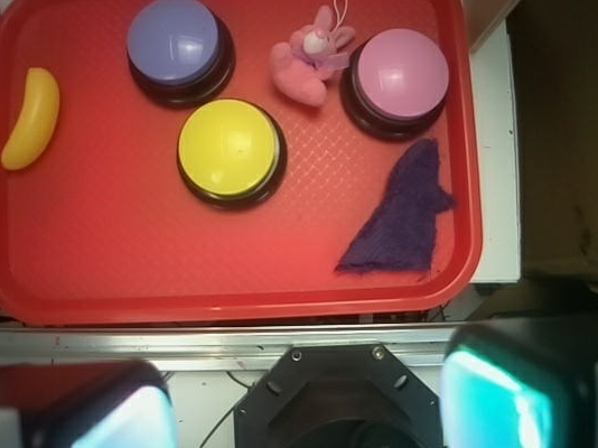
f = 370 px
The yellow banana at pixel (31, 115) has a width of 1.2 inches.
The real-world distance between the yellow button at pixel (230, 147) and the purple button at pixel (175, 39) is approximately 3.8 inches.
